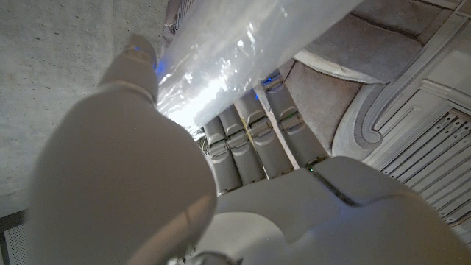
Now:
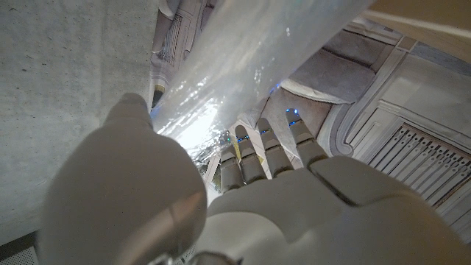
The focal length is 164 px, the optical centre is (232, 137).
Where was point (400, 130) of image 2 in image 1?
[446, 117]
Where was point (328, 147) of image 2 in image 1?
[352, 134]
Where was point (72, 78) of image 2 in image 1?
[84, 50]
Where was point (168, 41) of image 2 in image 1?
[181, 13]
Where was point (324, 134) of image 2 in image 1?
[348, 119]
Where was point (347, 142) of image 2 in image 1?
[376, 129]
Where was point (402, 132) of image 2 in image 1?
[449, 119]
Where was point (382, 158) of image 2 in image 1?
[417, 149]
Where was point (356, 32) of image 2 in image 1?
out of view
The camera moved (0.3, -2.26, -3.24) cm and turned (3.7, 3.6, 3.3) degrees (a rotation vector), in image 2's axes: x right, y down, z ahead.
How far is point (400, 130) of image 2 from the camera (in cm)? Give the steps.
Same point in image 1: (446, 117)
Lens distortion: small
With the camera's turn undone = (446, 117) rotated by (-3.7, -3.6, -3.3) degrees = (418, 118)
Parallax in x = 418 - 400 = 18 px
Pixels from centre = 418 - 232 = 186 px
Depth = (focal length * move right - pixels from centre * move ahead) / parallax = (164 * 0.3 - 186 * (-3.24)) / 18 = (49.2 - (-602.64)) / 18 = 651.84 / 18 = 36.2 cm
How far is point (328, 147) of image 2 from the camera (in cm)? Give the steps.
Same point in image 1: (352, 134)
Lens distortion: small
With the camera's turn undone = (352, 134) rotated by (-3.7, -3.6, -3.3) degrees = (337, 138)
Parallax in x = 337 - 328 = 9 px, too small to triangulate
Depth by eye ≈ 44.8 cm
